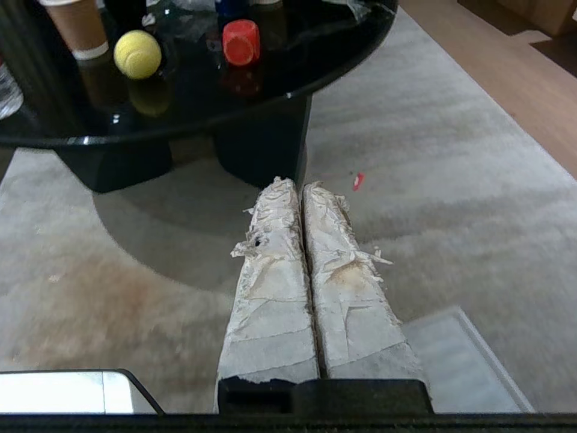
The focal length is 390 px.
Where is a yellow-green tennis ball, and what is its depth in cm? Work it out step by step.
Pixel: (136, 49)
Edge pixels: (121, 71), (154, 38)
Apparent span = sqrt((154 - 121)^2 + (71 - 38)^2) = 47 px
Actual span ≈ 6.7 cm
Distance = focal length * actual span / apparent span = 390 * 6.7 / 47 = 55.6 cm
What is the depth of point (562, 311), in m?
0.740
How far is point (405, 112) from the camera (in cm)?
118.9
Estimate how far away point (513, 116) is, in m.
1.142
